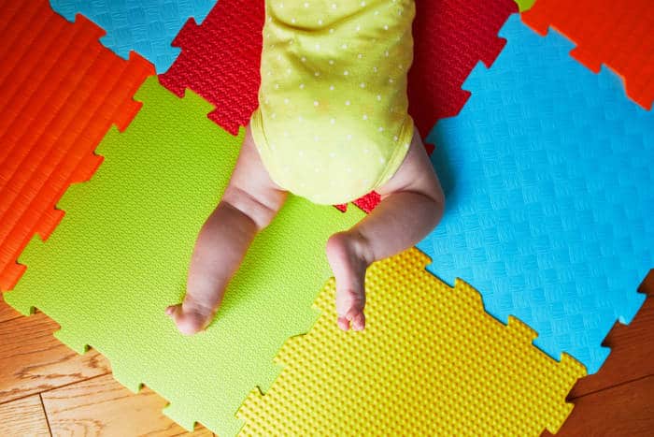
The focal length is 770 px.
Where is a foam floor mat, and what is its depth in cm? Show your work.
Pixel: (547, 195)
Endpoints: (517, 15), (590, 371)
Size in pixels = sqrt((590 - 517)^2 + (371 - 15)^2) = 363 px
Actual size: about 41.0 cm
Distance from the camera = focal length * actual size / size in pixels = 770 * 41.0 / 363 = 87.0 cm
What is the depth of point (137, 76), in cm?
86.9
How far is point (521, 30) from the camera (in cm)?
87.6
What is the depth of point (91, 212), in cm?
85.9
